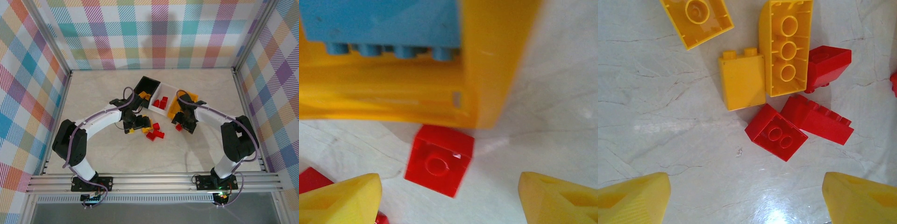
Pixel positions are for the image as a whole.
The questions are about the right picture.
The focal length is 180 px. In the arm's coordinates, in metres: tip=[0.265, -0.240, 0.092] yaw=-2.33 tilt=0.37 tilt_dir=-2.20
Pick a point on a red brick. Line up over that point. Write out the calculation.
Red brick: at (827, 67)
Spot straight below the gripper: (714, 121)
Gap right in the image ≈ 0.078 m
Gap up in the image ≈ 0.045 m
Image right, in the arm's axes = (cos(yaw), sin(yaw)) = (cos(-2.33), sin(-2.33)) = (-0.688, -0.725)
Image up, in the arm's axes = (-sin(yaw), cos(yaw)) = (0.725, -0.688)
Move = gap right * image right + gap up * image up = 0.078 * (-0.688, -0.725) + 0.045 * (0.725, -0.688) = (-0.021, -0.088) m
Target = tip + move = (0.265, -0.240) + (-0.021, -0.088) = (0.244, -0.328) m
Distance to move = sqrt((-0.021)^2 + (-0.088)^2) = 0.090 m
Lined up already (within 0.02 m)? 0.090 >= 0.02, so no
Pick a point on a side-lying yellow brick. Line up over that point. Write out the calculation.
Side-lying yellow brick: at (741, 84)
Spot straight below the gripper: (714, 121)
Gap right in the image ≈ 0.019 m
Gap up in the image ≈ 0.034 m
Image right, in the arm's axes = (cos(yaw), sin(yaw)) = (cos(-2.33), sin(-2.33)) = (-0.688, -0.725)
Image up, in the arm's axes = (-sin(yaw), cos(yaw)) = (0.725, -0.688)
Move = gap right * image right + gap up * image up = 0.019 * (-0.688, -0.725) + 0.034 * (0.725, -0.688) = (0.012, -0.037) m
Target = tip + move = (0.265, -0.240) + (0.012, -0.037) = (0.277, -0.277) m
Distance to move = sqrt(0.012^2 + (-0.037)^2) = 0.039 m
Lined up already (within 0.02 m)? 0.039 >= 0.02, so no
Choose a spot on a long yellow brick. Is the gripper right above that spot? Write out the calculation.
Long yellow brick: at (785, 46)
Spot straight below the gripper: (714, 121)
Gap right in the image ≈ 0.050 m
Gap up in the image ≈ 0.060 m
Image right, in the arm's axes = (cos(yaw), sin(yaw)) = (cos(-2.33), sin(-2.33)) = (-0.688, -0.725)
Image up, in the arm's axes = (-sin(yaw), cos(yaw)) = (0.725, -0.688)
Move = gap right * image right + gap up * image up = 0.050 * (-0.688, -0.725) + 0.060 * (0.725, -0.688) = (0.009, -0.078) m
Target = tip + move = (0.265, -0.240) + (0.009, -0.078) = (0.274, -0.318) m
Distance to move = sqrt(0.009^2 + (-0.078)^2) = 0.079 m
Lined up (within 0.02 m)? 0.079 >= 0.02, so no
